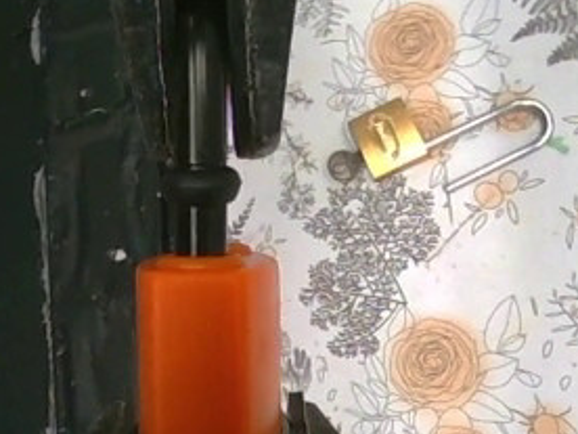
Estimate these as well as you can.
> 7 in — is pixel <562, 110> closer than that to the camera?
No.
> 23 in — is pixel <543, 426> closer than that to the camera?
Yes.
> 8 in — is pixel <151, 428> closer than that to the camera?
Yes.
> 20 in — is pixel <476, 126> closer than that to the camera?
Yes.
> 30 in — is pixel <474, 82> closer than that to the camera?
Yes.
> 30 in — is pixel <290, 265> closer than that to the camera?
Yes.
